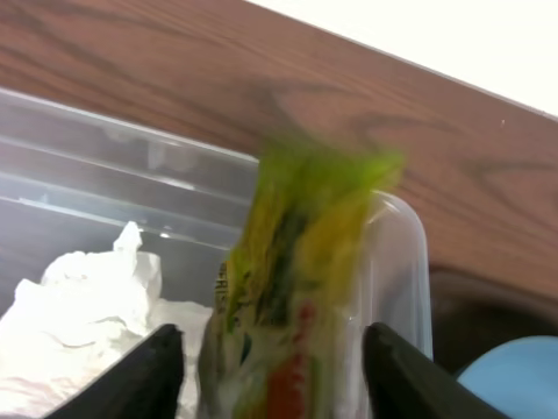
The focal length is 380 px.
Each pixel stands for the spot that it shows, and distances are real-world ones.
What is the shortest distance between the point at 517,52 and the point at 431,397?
1.190 ft

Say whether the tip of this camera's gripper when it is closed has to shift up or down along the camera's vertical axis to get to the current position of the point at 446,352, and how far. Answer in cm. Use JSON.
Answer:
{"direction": "down", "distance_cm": 6.3}

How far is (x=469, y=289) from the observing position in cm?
28.1

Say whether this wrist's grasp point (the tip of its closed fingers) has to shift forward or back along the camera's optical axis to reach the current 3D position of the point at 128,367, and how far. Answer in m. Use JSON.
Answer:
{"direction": "back", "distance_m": 0.027}

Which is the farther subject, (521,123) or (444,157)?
(521,123)

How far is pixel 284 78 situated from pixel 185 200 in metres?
0.141

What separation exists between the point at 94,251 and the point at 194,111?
124 mm

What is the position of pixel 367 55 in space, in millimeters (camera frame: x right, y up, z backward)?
(83, 143, -353)

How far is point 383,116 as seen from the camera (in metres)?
0.328

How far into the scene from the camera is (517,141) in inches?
14.20

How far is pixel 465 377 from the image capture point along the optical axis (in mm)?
205

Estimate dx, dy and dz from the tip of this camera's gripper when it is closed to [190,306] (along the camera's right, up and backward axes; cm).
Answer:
(-4.4, -1.8, -10.6)

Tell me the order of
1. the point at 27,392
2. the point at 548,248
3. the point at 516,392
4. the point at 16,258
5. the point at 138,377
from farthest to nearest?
the point at 548,248 → the point at 516,392 → the point at 16,258 → the point at 27,392 → the point at 138,377

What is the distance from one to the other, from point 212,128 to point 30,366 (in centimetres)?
18.3

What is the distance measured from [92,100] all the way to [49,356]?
0.567 feet

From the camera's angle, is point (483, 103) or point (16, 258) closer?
point (16, 258)

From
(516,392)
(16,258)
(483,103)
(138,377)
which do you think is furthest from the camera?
(483,103)

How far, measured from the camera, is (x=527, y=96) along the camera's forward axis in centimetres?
36.4

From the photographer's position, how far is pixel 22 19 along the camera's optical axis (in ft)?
0.896

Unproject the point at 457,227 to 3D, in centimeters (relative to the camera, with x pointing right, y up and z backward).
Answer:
(14.2, -1.4, -30.2)

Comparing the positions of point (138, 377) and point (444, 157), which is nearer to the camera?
point (138, 377)

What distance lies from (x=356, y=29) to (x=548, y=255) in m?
0.254

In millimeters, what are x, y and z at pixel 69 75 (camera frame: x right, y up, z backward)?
(-150, 96, -265)

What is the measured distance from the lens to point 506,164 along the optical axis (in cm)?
34.5

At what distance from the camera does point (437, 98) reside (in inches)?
13.95

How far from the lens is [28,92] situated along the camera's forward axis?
0.825 feet

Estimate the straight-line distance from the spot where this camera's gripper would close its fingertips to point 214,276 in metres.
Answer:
0.143
